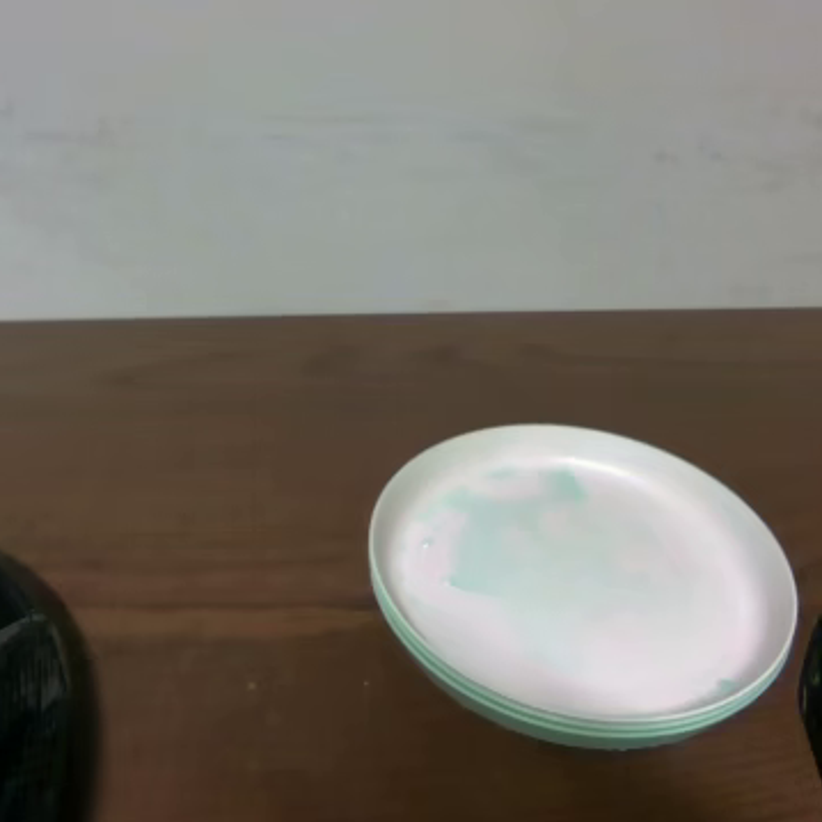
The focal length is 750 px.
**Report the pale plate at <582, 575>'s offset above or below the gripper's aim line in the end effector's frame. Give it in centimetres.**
14.2 cm down.

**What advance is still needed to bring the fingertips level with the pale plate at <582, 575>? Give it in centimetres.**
21.0 cm.

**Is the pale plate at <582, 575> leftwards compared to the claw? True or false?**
False.

